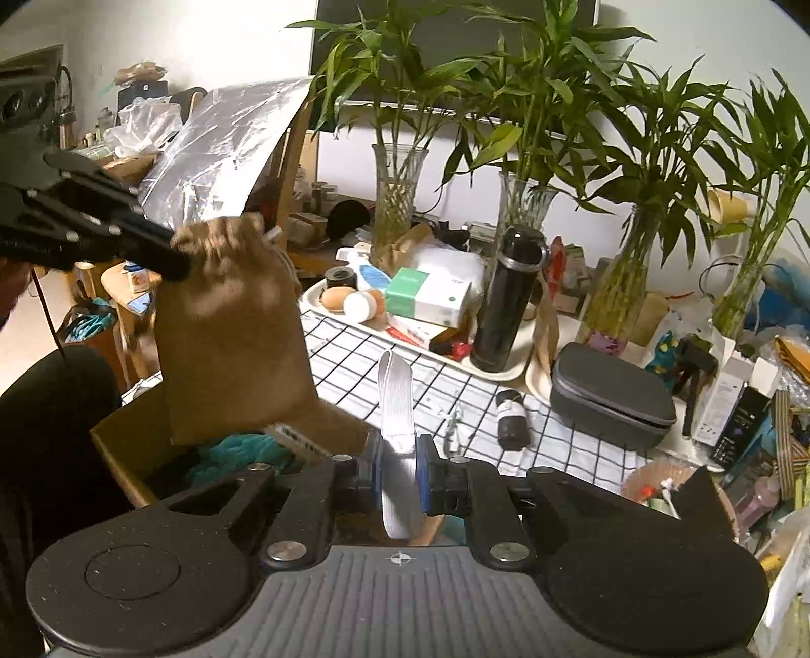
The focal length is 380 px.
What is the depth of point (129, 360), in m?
1.018
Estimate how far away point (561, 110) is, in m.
0.466
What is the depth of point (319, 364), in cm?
59.0
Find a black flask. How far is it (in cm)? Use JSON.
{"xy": [521, 256], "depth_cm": 49.5}
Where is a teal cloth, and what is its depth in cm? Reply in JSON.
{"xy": [237, 451], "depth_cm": 31.4}
